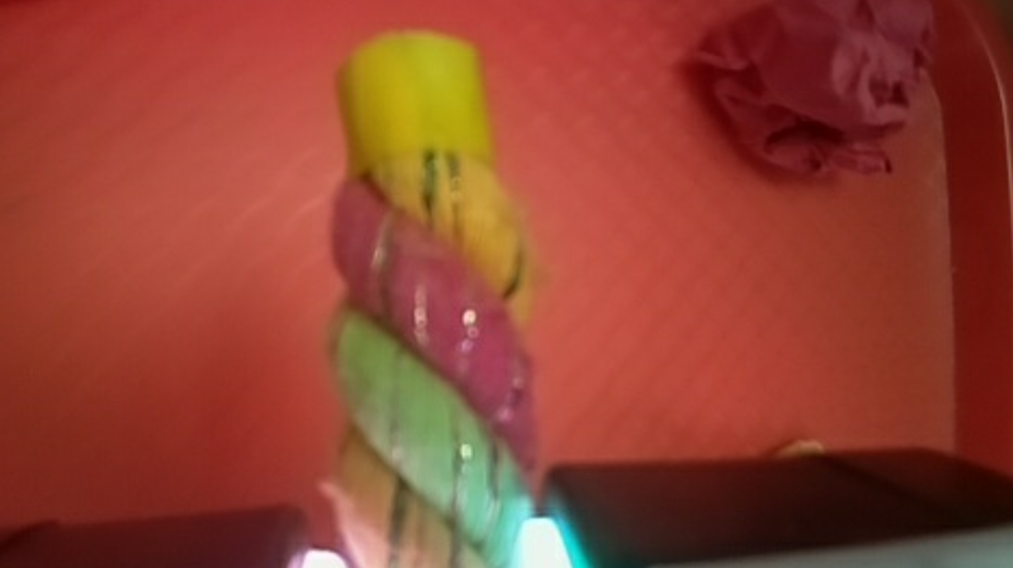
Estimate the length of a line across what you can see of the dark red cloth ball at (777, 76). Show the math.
True size ≈ 5.1 cm
Endpoints: (692, 69), (919, 88)
Size in the image = sqrt((919 - 692)^2 + (88 - 69)^2) = 228 px
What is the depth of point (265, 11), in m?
0.15
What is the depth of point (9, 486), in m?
0.14
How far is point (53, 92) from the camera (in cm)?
14.0
